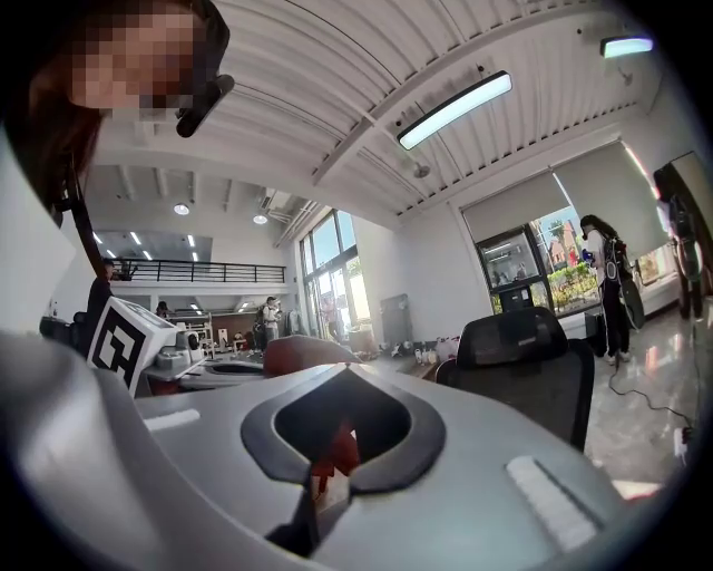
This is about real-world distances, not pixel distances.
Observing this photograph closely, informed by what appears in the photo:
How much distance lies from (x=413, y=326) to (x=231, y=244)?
6.915m

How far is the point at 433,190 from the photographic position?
2599 mm

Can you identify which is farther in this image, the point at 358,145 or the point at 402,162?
the point at 402,162

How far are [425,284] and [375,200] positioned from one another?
1756 millimetres

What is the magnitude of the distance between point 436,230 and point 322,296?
13.378 ft

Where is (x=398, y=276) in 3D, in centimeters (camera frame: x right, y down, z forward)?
(92.7, -10.3, 334.0)

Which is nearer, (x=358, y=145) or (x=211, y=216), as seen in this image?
(x=358, y=145)

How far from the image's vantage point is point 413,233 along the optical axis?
3.116 meters

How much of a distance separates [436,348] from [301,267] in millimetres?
5398

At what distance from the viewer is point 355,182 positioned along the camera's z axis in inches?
87.81

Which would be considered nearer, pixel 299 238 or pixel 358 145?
pixel 358 145

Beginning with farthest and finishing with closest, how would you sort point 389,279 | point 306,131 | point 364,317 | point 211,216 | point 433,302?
point 211,216 > point 364,317 > point 389,279 > point 433,302 > point 306,131

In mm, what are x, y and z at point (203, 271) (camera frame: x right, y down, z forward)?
(-5585, -354, 5015)

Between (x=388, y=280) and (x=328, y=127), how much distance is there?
9.346 feet

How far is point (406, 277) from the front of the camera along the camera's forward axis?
3.221 metres

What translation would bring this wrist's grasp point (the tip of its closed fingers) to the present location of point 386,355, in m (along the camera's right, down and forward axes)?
(0.660, 1.408, 2.992)

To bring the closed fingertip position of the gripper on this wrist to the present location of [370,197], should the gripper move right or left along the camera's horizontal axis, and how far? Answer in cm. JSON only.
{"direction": "right", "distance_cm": 30.3}

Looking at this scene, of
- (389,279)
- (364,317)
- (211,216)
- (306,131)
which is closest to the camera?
(306,131)

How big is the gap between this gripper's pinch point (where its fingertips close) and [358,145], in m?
1.974

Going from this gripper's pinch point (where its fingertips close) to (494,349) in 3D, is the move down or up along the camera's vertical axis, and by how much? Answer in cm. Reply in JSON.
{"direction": "down", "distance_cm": 17.3}

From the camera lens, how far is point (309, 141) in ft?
4.821

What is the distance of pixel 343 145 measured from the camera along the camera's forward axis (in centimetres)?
152.1

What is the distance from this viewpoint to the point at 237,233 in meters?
5.828

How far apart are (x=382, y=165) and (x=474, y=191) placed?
1.748 metres

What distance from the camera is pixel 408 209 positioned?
3118 millimetres

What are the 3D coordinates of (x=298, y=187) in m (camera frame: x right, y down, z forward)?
(-0.671, -1.140, 1.839)

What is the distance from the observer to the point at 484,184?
7.070ft
